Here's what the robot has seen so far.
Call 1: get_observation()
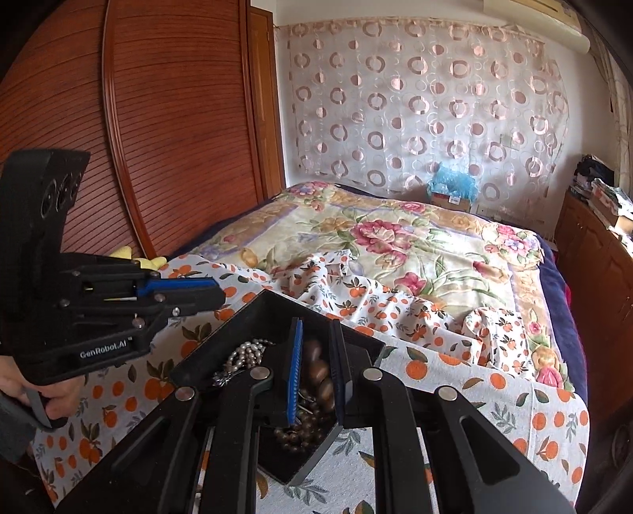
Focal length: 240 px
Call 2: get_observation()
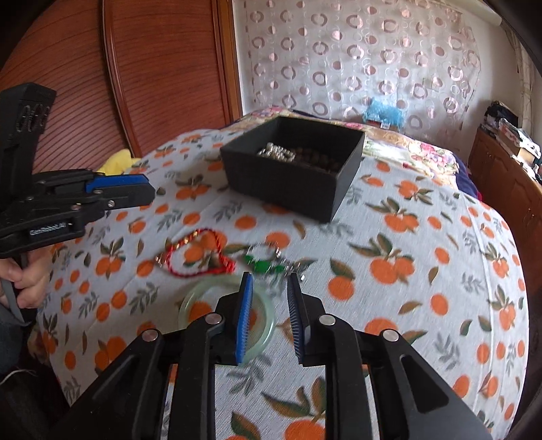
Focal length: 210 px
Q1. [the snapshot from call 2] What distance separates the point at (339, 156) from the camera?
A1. Approx. 0.25 m

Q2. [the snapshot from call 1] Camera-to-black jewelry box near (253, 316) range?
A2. Approx. 0.23 m

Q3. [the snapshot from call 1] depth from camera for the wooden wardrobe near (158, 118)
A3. Approx. 0.63 m

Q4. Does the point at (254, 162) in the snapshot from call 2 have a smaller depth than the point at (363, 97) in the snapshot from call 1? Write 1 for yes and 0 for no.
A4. 1

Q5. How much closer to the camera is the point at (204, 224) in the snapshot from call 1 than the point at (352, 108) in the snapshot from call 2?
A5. 0.62 m

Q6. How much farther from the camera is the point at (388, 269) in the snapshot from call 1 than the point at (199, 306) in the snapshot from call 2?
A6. 0.63 m

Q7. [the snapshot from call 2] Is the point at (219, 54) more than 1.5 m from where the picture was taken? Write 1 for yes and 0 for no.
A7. 0

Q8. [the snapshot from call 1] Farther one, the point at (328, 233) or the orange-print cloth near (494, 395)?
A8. The point at (328, 233)

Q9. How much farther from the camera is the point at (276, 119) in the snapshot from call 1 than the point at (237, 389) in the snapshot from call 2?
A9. 1.79 m

